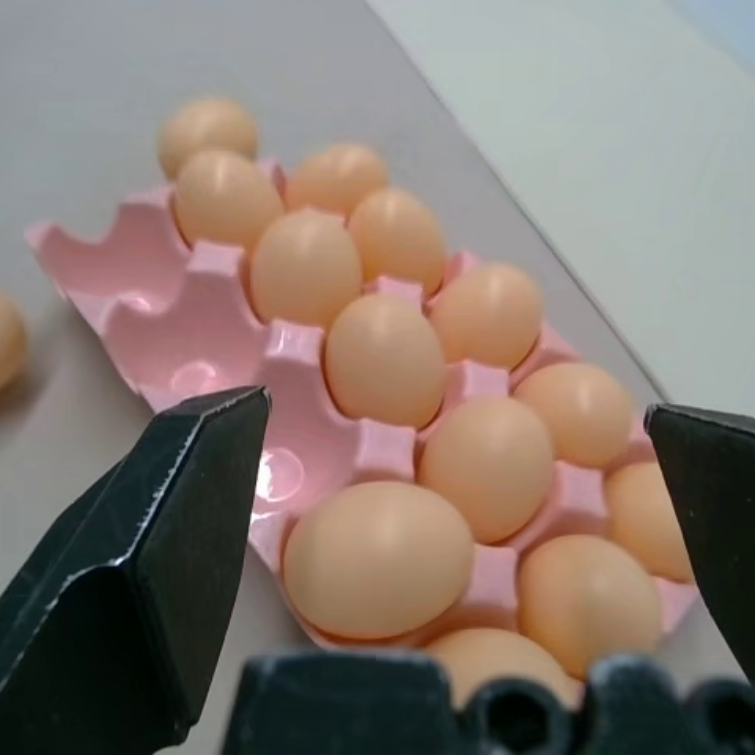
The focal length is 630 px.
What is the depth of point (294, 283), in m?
0.210
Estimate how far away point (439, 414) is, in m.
0.209
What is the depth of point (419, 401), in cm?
19.8
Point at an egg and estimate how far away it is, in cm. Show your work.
Position in the image: (379, 557)
Endpoints: (283, 560), (472, 560)
Span in the image = 472 - 283 = 189 px
Actual span ≈ 4.9 cm
Depth = focal length × actual span / span in the image = 630 × 4.9 / 189 = 16.3 cm
